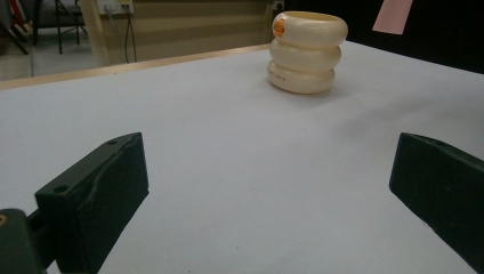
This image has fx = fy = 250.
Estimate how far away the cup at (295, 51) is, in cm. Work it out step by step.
Actual size ≈ 9.8 cm
Edge pixels: (269, 48), (340, 57)
Apparent size = sqrt((340 - 269)^2 + (57 - 48)^2) = 72 px
Distance = focal length * actual size / apparent size = 250 * 9.8 / 72 = 34.0 cm
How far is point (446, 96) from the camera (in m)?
0.393
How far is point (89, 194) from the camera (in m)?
0.061
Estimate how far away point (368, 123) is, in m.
0.303
